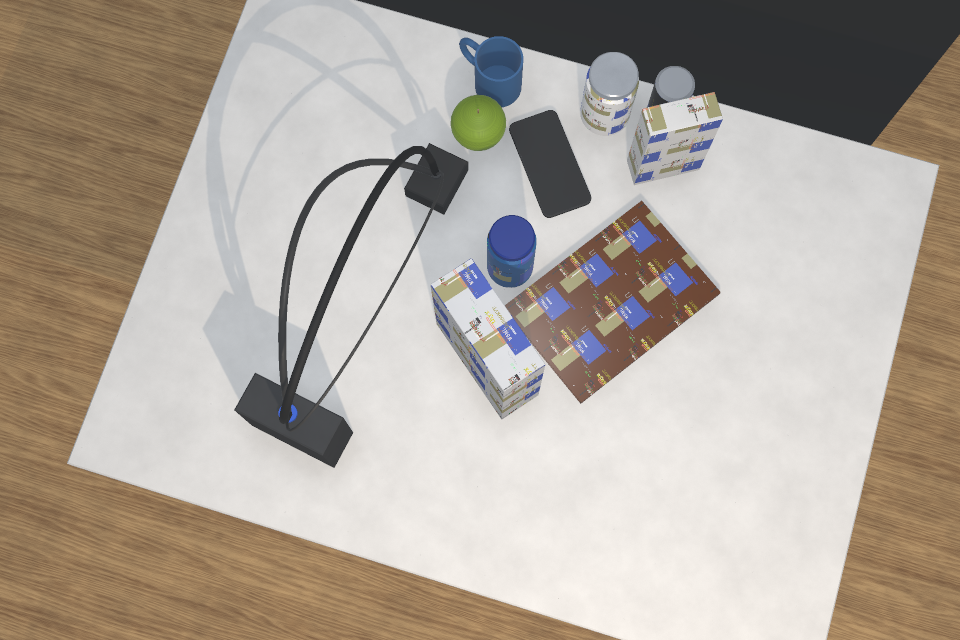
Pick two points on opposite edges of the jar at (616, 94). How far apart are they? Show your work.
Real size ≈ 6.8 cm
Opposite edges: (584, 87), (634, 99)
Apparent size = √((634 - 584)² + (99 - 87)²) = 51 px
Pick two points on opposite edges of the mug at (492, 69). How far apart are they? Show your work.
Real size ≈ 8.4 cm
Opposite edges: (490, 38), (494, 99)
Apparent size = √((494 - 490)² + (99 - 38)²) = 61 px
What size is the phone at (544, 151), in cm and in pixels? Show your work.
Real size ≈ 14.9 cm
Opposite edges: (531, 116), (568, 210)
Apparent size = √((568 - 531)² + (210 - 116)²) = 101 px
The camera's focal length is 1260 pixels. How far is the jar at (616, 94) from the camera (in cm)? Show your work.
Depth = focal length × real size / apparent size = 1260 × 6.8 / 51 = 168.0 cm
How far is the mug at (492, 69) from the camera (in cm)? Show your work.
Depth = focal length × real size / apparent size = 1260 × 8.4 / 61 = 173.5 cm
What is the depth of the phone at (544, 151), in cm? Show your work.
Depth = focal length × real size / apparent size = 1260 × 14.9 / 101 = 185.9 cm
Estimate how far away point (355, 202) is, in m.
1.780
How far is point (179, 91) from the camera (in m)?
2.540
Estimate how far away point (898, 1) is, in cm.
191.7
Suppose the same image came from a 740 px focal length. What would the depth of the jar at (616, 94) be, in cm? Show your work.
Depth = focal length × real size / apparent size = 740 × 6.8 / 51 = 98.7 cm
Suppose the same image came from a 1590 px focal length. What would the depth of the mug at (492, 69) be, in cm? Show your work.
Depth = focal length × real size / apparent size = 1590 × 8.4 / 61 = 219.0 cm
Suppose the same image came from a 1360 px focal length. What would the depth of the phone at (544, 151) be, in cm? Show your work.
Depth = focal length × real size / apparent size = 1360 × 14.9 / 101 = 200.6 cm
